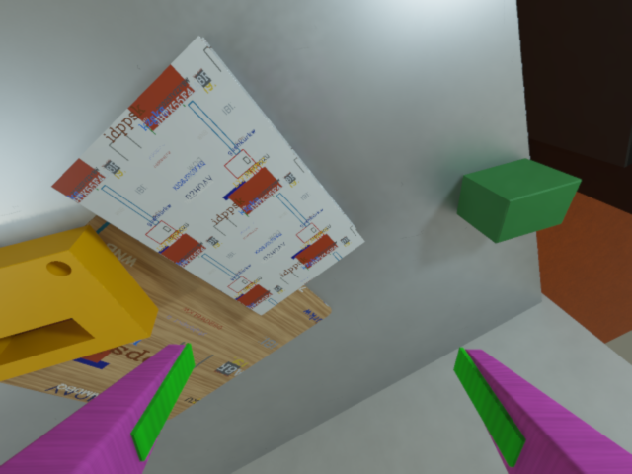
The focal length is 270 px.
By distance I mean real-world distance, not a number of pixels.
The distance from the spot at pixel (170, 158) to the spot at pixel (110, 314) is 14.9 centimeters.
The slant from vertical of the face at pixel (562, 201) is 90°.
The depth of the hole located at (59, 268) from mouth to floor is 0.8 centimeters.
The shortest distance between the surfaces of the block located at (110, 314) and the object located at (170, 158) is 2.9 centimeters.
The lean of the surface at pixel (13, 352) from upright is 0°.
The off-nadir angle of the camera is 37°.
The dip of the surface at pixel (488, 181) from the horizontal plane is 90°.
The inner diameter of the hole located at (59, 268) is 1.4 centimeters.
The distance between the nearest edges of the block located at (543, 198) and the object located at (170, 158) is 11.8 centimeters.
